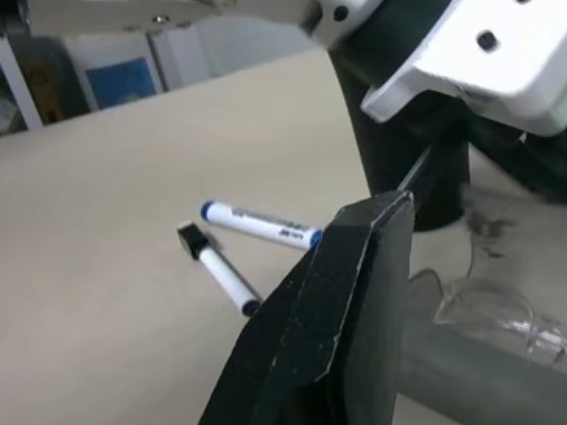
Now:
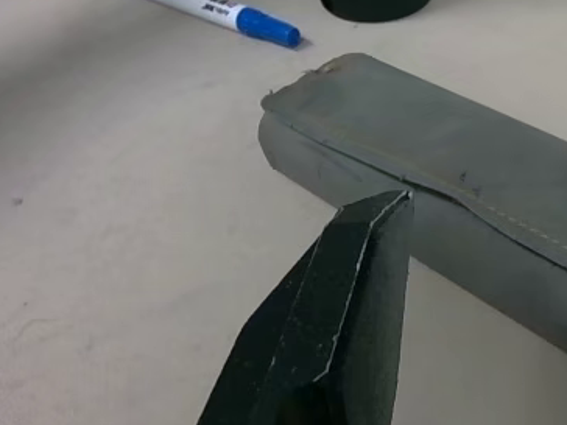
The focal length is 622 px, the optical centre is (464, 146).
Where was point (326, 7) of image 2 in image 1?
hidden
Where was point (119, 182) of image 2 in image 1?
hidden
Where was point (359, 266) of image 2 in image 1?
on the gripper
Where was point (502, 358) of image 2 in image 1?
out of view
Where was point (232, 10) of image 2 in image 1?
[306, 233]
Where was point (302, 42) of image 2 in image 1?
hidden
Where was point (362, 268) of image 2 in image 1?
on the gripper
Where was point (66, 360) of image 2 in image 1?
out of view
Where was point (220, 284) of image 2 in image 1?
out of view
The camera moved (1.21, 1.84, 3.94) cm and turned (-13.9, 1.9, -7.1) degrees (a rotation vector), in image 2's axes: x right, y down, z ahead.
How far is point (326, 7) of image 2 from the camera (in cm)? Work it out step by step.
Same point in image 1: hidden, so can't triangulate
Depth ≈ 29.9 cm
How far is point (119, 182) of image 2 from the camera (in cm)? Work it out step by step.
Same point in image 1: hidden, so can't triangulate
Depth ≈ 21.2 cm
